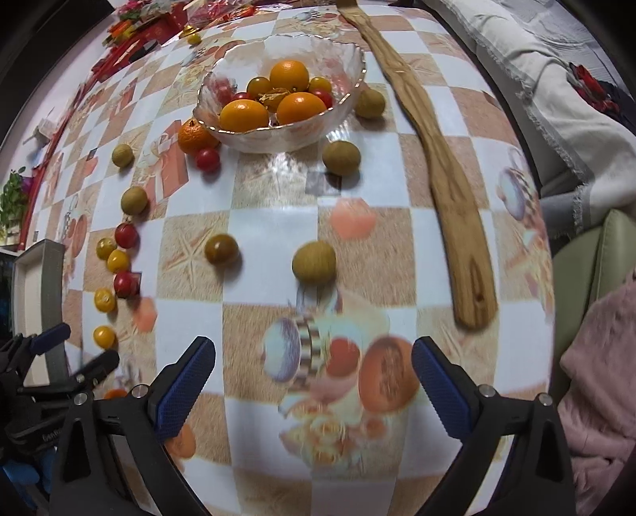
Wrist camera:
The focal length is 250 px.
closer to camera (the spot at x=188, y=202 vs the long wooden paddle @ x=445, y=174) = long wooden paddle @ x=445, y=174
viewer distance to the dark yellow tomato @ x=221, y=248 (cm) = 14
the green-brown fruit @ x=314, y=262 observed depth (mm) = 133
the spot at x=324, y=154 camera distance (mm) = 147
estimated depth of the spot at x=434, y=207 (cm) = 15
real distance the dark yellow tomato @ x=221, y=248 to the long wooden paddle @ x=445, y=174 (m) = 0.16
